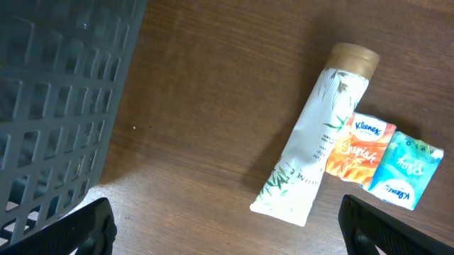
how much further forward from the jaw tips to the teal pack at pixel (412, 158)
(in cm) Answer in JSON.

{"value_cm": 13.6}

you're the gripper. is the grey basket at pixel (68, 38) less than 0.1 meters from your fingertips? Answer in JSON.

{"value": false}

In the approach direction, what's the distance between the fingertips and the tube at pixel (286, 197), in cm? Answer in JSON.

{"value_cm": 13.0}

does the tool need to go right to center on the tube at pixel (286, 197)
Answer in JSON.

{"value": true}

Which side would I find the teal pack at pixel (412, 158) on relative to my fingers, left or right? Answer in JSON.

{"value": "right"}

